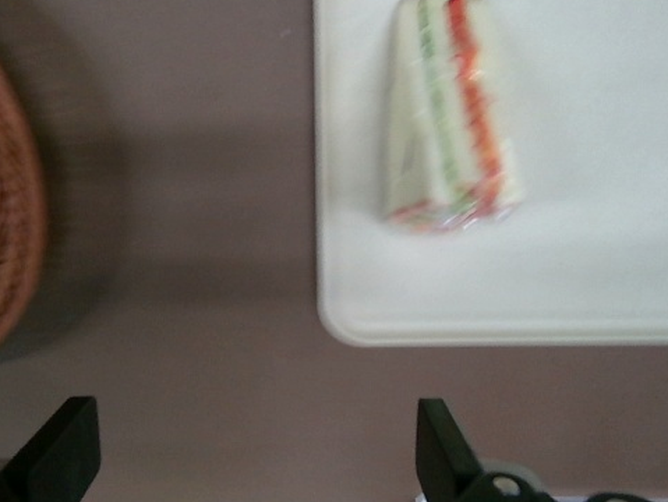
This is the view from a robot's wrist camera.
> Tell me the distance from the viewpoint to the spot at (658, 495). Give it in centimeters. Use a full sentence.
Measured from the camera, the spot at (658, 495) is 44.4 centimeters away.
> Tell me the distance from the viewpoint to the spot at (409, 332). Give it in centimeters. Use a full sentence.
Measured from the camera, the spot at (409, 332) is 39.4 centimeters away.
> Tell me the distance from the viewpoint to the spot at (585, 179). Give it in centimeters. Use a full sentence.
Measured from the camera, the spot at (585, 179) is 35.8 centimeters away.
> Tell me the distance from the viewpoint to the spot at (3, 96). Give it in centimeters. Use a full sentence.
Measured from the camera, the spot at (3, 96) is 28.7 centimeters away.
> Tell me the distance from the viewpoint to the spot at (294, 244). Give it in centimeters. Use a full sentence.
Measured from the camera, the spot at (294, 244) is 37.1 centimeters away.
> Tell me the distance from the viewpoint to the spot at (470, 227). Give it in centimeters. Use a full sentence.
Measured from the camera, the spot at (470, 227) is 36.8 centimeters away.
